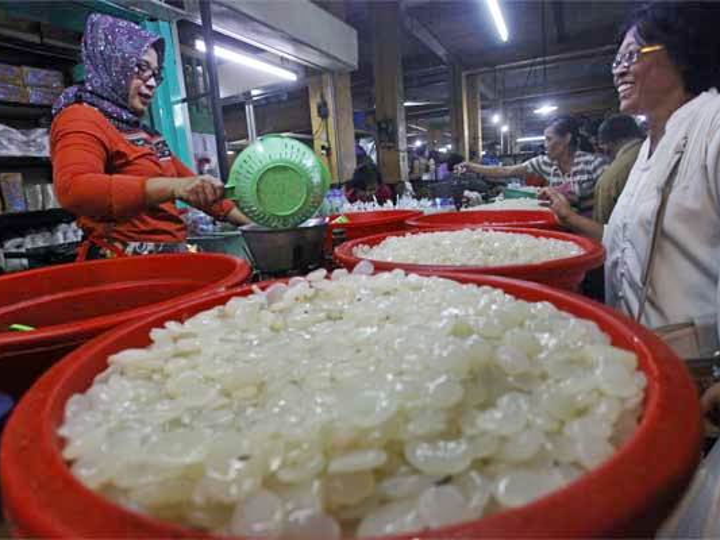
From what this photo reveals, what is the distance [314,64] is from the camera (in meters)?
5.33

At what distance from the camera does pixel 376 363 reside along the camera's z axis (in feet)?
1.93

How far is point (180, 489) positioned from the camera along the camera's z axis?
0.40 meters

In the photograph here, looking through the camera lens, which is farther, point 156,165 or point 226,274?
point 156,165

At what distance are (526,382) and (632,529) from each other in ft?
0.81

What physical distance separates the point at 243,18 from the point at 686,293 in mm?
3972

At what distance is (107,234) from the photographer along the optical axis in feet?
5.15

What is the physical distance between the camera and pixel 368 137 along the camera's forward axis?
754cm

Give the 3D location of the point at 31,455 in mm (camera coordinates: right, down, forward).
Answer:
(-320, 181, 400)

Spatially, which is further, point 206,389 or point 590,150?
point 590,150

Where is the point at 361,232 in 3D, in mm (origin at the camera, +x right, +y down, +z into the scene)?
(5, -174, 1968)

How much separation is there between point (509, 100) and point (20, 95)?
14.0 m

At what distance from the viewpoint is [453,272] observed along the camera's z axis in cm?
103

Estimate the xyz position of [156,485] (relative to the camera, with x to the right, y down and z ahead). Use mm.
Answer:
(-199, 210, 403)

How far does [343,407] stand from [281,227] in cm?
94

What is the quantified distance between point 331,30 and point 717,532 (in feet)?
18.3

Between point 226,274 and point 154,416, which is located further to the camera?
point 226,274

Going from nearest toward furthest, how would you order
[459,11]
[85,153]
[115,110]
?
[85,153], [115,110], [459,11]

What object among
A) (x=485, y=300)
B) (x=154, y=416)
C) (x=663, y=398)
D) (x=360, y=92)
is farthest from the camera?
(x=360, y=92)

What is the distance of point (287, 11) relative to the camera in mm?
4235

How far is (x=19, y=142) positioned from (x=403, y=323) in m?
4.31

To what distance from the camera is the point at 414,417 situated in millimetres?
472

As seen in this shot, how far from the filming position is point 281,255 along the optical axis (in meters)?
1.30
